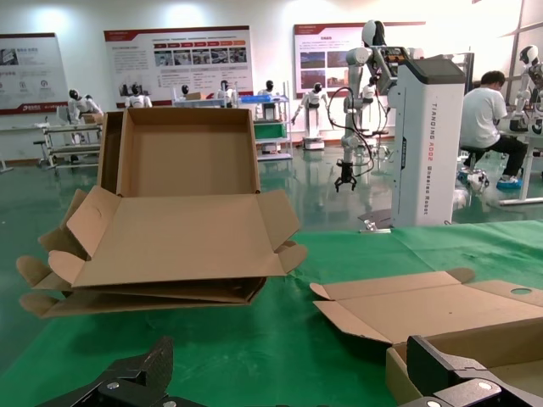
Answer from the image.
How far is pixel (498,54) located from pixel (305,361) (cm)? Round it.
around 700 cm
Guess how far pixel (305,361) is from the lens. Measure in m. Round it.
around 0.40 m
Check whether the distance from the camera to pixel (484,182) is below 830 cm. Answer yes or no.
yes
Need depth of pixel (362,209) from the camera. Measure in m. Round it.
around 3.35 m
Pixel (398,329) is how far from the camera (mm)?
around 399 mm
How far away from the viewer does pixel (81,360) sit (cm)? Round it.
around 41 cm
